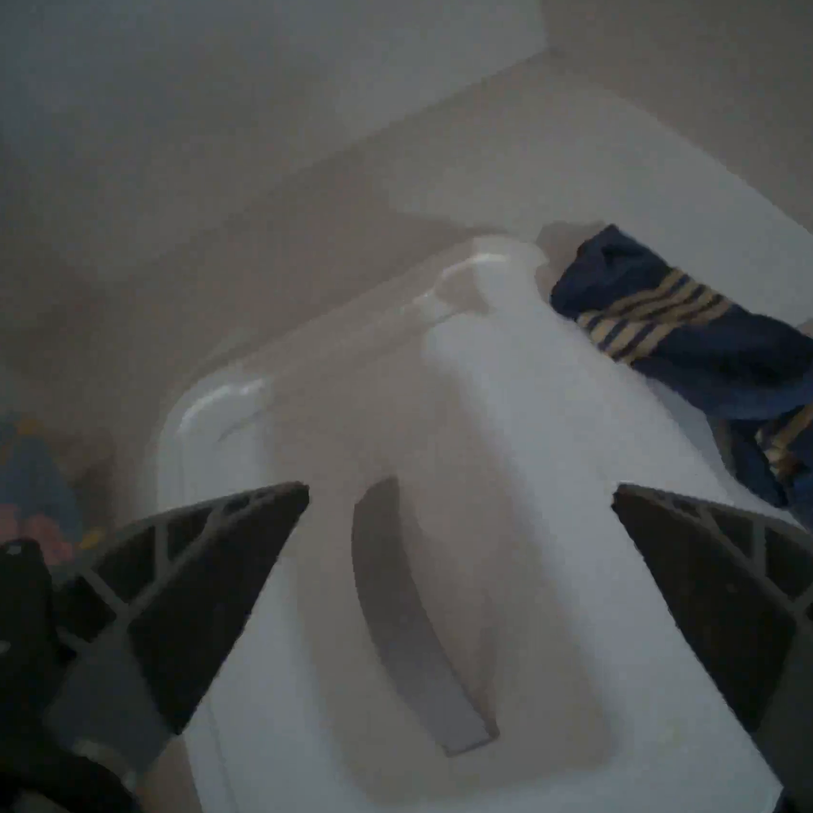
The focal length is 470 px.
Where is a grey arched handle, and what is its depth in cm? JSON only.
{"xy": [418, 621], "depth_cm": 17.7}
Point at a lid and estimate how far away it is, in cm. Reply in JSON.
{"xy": [524, 421], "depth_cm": 24.8}
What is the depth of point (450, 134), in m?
0.423
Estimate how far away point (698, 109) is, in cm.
31.4
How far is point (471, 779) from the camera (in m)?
0.172
